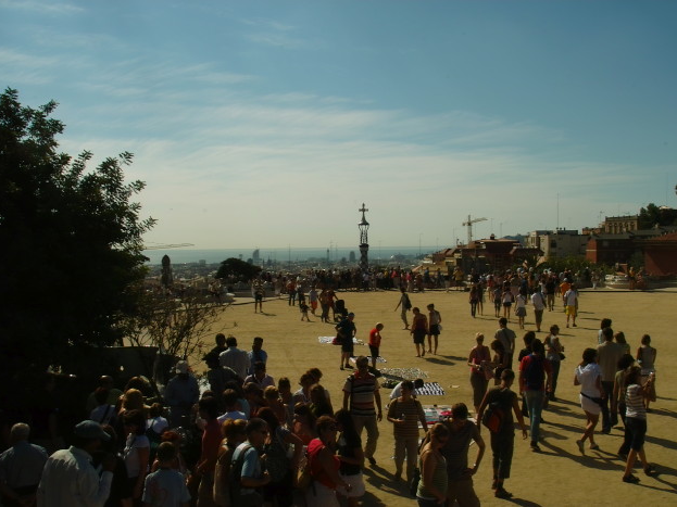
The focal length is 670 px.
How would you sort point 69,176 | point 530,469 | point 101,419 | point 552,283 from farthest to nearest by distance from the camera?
point 552,283
point 69,176
point 530,469
point 101,419

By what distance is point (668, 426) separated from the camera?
34.4 feet

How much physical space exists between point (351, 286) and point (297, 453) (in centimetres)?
3229

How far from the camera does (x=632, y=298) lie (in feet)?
103

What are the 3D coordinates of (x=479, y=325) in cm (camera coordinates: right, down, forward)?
(485, 246, 2284)

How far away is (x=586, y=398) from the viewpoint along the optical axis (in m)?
9.29

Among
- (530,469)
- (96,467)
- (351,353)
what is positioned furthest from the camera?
(351,353)

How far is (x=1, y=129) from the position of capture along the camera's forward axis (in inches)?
381

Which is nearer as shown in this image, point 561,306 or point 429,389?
point 429,389

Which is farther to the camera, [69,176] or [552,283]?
[552,283]

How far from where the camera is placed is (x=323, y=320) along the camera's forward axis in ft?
81.3

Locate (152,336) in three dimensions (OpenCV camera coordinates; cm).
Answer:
(-371, 165, 1343)

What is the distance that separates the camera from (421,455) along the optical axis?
6.30 m

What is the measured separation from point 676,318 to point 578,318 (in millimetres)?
3410

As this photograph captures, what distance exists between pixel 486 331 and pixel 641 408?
13028 millimetres

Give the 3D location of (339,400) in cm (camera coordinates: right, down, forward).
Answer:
(2, 275, 1254)

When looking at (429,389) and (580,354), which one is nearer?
(429,389)

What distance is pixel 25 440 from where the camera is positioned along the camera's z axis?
628 centimetres

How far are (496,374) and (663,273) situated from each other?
136ft

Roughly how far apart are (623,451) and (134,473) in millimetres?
6357

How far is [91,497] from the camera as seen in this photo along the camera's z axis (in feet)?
17.2

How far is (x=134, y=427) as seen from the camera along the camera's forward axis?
6278mm

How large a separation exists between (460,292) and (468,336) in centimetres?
1631
